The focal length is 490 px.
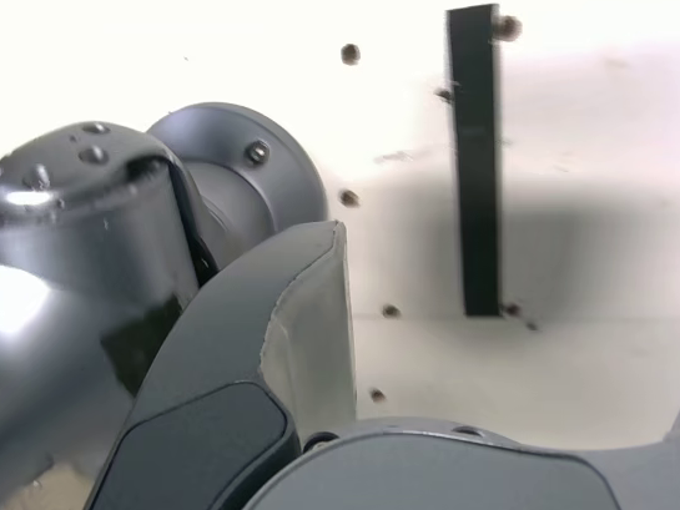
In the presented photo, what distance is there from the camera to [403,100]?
0.215 metres

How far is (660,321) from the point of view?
239 mm

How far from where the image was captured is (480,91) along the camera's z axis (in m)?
0.207

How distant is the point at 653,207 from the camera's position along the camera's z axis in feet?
0.700

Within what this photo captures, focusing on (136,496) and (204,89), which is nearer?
(136,496)

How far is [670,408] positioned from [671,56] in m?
0.186

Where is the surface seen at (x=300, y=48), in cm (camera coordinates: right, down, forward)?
(-1.7, -9.0, 21.5)

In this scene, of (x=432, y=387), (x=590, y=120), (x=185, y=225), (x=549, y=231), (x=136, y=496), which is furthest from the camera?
(x=432, y=387)

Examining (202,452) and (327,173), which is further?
(327,173)

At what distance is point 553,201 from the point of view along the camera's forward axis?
0.729 ft

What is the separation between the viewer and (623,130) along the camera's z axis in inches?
7.92

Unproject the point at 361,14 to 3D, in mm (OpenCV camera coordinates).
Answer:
(9, -99, 203)

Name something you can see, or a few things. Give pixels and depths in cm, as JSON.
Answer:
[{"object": "white table", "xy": [618, 390], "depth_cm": 26.5}, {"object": "straight black tape strip", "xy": [477, 163], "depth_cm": 22.2}]

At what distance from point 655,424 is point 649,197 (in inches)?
5.56

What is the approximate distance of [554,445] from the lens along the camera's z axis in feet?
0.971

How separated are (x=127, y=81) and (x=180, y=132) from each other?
4.2cm

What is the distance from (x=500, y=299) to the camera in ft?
0.832

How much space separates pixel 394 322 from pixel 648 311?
0.127 metres
